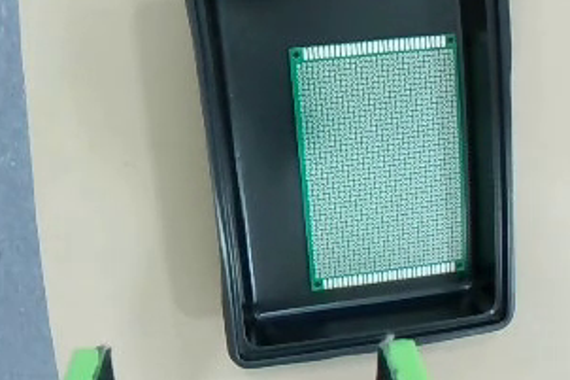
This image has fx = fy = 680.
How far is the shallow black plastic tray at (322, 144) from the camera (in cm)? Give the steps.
Physical size ≈ 13.3 cm
Opposite edges: (210, 158), (508, 121)
Apparent size = √((508 - 210)² + (158 - 121)²) = 300 px
Depth = focal length × physical size / apparent size = 680 × 13.3 / 300 = 30.1 cm
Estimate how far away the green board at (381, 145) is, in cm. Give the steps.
Physical size ≈ 11.9 cm
Opposite edges: (372, 42), (394, 281)
Apparent size = √((394 - 372)² + (281 - 42)²) = 240 px
Depth = focal length × physical size / apparent size = 680 × 11.9 / 240 = 33.7 cm
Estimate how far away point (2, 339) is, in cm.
128.9
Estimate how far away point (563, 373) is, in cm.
35.6
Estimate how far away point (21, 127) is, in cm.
118.7
